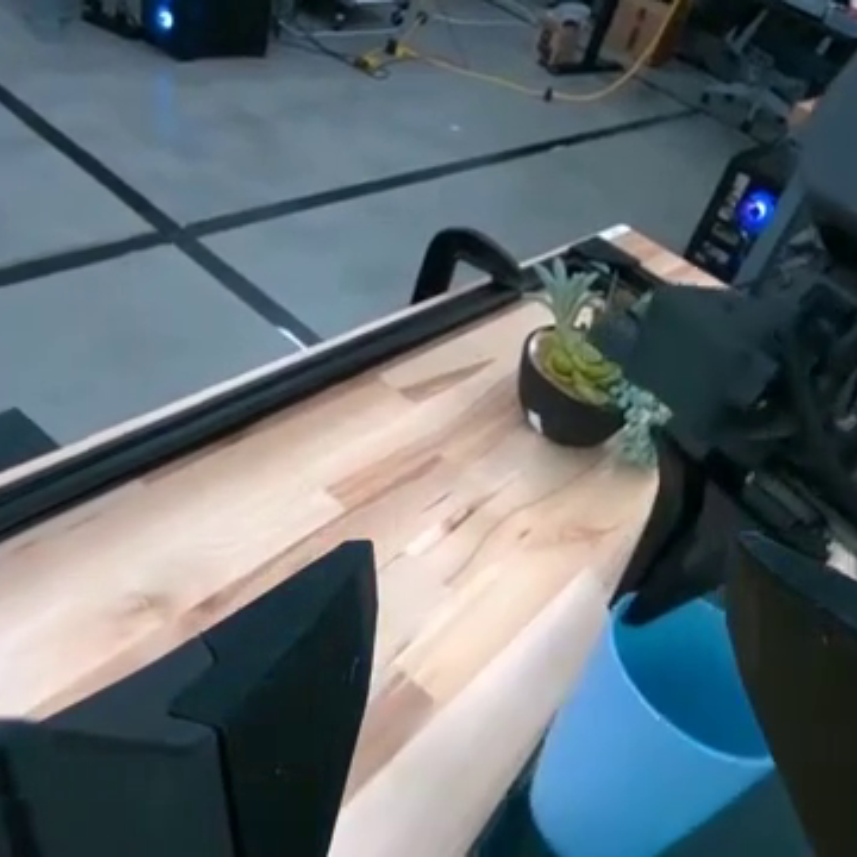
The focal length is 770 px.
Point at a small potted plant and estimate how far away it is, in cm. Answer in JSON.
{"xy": [567, 379], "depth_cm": 56.4}
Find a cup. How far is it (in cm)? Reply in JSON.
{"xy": [655, 753], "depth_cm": 27.7}
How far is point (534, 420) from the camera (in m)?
0.600
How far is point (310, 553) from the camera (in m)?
0.466
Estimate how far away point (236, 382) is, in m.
0.532
